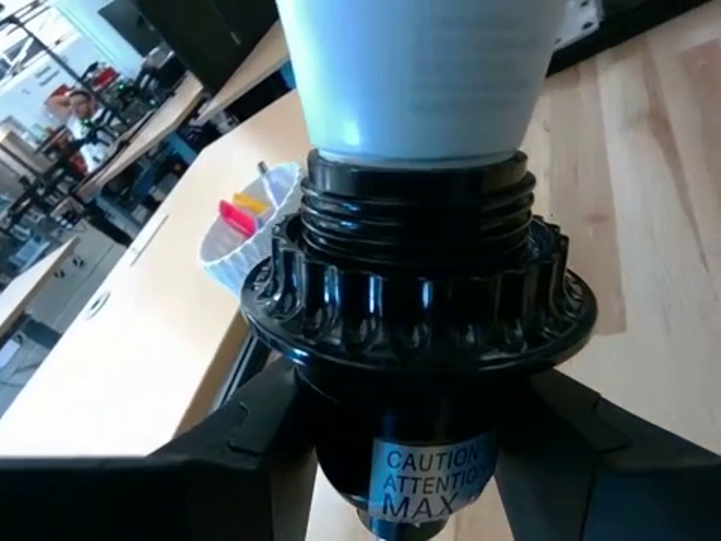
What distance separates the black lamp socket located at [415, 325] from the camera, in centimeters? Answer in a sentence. From the viewpoint of this photo, the black lamp socket located at [415, 325] is 7.3 cm away.
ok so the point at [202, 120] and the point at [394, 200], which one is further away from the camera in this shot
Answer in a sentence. Between the point at [202, 120] and the point at [394, 200], the object deeper in the scene is the point at [202, 120].
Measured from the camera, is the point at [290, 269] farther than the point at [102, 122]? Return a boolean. false
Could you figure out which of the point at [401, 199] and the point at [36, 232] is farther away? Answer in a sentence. Comparing the point at [36, 232] and the point at [401, 199], the more distant object is the point at [36, 232].
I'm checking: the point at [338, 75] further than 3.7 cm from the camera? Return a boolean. true
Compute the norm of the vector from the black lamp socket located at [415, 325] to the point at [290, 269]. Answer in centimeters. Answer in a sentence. The point at [290, 269] lies at a distance from the black lamp socket located at [415, 325] of about 2.3 cm.
